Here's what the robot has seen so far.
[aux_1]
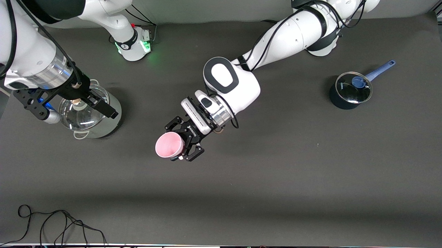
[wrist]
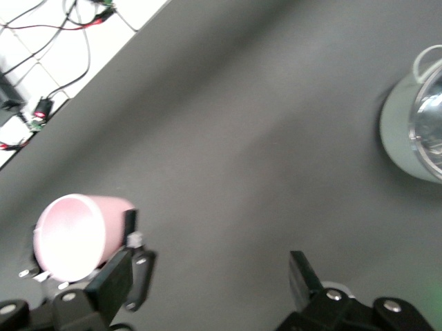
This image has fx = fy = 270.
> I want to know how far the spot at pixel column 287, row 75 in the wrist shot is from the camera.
59.4 centimetres.
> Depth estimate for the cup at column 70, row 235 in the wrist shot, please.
Depth: 29.3 centimetres.
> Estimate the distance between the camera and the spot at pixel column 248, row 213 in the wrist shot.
I'd estimate 64.8 centimetres.
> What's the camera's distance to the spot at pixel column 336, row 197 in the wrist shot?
Estimated at 61.7 centimetres.
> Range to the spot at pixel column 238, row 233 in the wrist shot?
65.8 centimetres.
